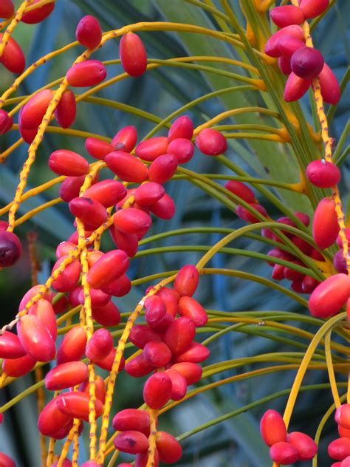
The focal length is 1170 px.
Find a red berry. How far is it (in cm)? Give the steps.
Pixel: (133, 55)
Edges: (128, 32), (136, 76)
Size in pixels = sqrt((136 - 128)^2 + (76 - 32)^2) = 45 px
True size: about 2.4 cm
Distance from the camera = focal length * true size / size in pixels = 1170 * 2.4 / 45 = 62.4 cm
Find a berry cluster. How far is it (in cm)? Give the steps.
Pixel: (285, 440)
Edges: (261, 420), (310, 459)
Size in pixels = sqrt((310 - 261)^2 + (459 - 420)^2) = 63 px
True size: about 2.8 cm
Distance from the camera = focal length * true size / size in pixels = 1170 * 2.8 / 63 = 52.0 cm
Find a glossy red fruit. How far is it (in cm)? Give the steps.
Pixel: (325, 224)
Edges: (323, 249), (326, 198)
Size in pixels = sqrt((326 - 323)^2 + (249 - 198)^2) = 51 px
True size: about 2.4 cm
Distance from the camera = focal length * true size / size in pixels = 1170 * 2.4 / 51 = 55.1 cm
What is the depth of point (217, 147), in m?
0.643
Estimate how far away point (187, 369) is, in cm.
54.1
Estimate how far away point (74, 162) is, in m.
0.587
